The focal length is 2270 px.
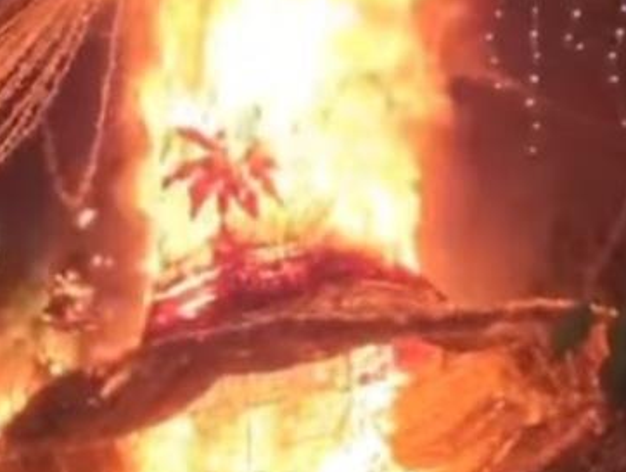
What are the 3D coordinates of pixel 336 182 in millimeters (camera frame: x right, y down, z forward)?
(151, -348, 14744)

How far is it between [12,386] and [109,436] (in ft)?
6.94

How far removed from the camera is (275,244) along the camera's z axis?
1412 centimetres

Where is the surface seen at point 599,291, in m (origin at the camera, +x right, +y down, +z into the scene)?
(1.67, 0.32, 13.35)

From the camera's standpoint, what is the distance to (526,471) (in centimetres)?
1450

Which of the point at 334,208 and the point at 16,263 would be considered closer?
the point at 334,208

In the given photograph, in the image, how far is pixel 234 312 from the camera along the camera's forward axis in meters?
13.5

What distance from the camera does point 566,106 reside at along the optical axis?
666 inches

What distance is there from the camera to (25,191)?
60.0 ft

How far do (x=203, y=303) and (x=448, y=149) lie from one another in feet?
10.5

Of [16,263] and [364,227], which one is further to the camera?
[16,263]

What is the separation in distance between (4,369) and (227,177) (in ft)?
6.78

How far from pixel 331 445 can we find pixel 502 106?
357cm

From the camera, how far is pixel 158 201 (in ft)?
50.3

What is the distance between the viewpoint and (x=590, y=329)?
478 cm

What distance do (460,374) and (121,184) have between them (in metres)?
4.18

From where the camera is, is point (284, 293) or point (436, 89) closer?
point (284, 293)

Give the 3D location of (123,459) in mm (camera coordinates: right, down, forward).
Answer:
(-1156, 1361, 13892)

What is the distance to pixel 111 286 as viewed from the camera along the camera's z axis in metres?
16.5

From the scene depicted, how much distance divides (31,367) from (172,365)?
111 inches

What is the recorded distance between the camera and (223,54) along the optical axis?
49.8 ft
